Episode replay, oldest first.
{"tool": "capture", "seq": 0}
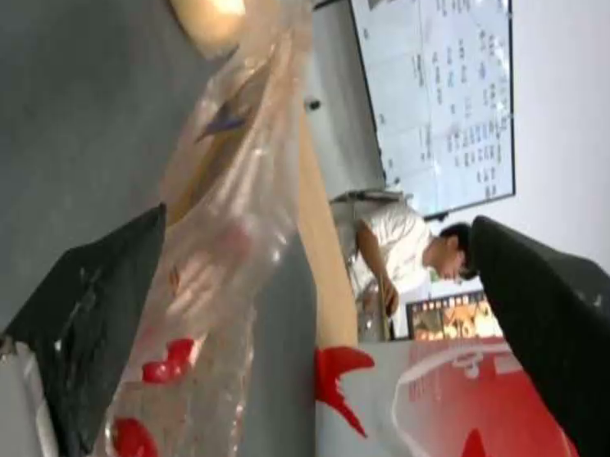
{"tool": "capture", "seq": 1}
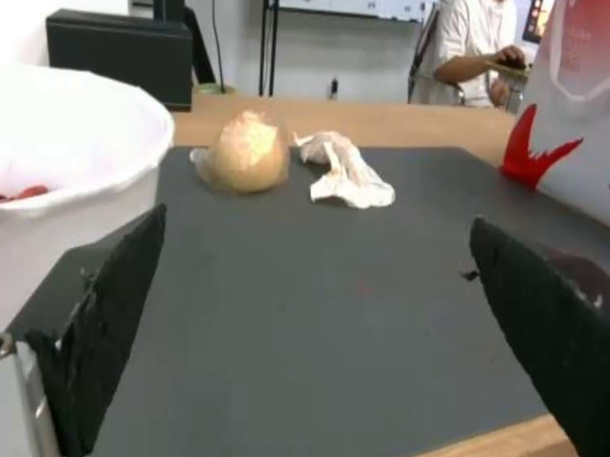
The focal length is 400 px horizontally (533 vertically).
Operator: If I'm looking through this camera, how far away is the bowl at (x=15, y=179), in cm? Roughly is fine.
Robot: ~30 cm
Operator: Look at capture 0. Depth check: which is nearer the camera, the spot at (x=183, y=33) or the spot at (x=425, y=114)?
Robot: the spot at (x=183, y=33)
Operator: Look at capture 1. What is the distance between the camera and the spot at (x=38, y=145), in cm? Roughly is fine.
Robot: ~30 cm
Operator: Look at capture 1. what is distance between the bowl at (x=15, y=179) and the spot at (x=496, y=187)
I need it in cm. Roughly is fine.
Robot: ~54 cm
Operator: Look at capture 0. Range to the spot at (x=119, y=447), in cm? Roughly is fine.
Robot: ~16 cm
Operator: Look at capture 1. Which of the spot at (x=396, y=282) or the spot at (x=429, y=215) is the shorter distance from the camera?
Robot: the spot at (x=396, y=282)
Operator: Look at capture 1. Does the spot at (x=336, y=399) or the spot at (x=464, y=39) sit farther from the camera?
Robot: the spot at (x=464, y=39)
